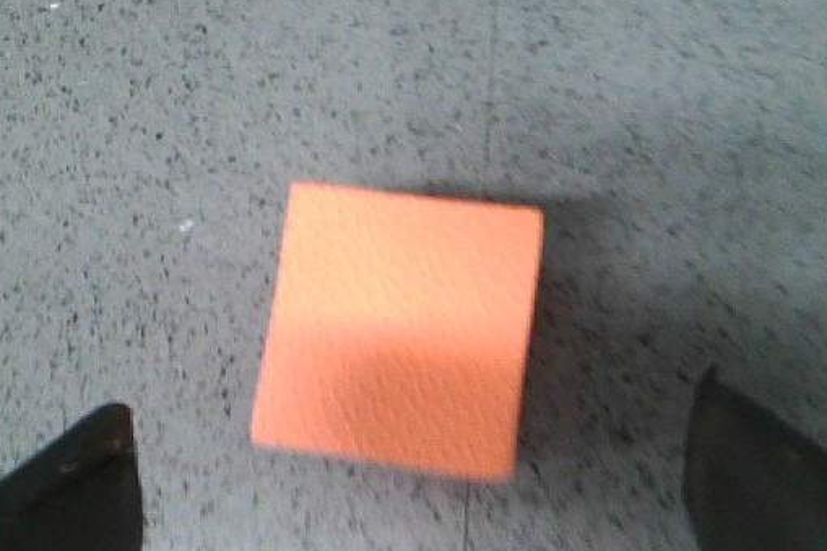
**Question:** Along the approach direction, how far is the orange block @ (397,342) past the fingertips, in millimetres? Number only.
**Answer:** 63

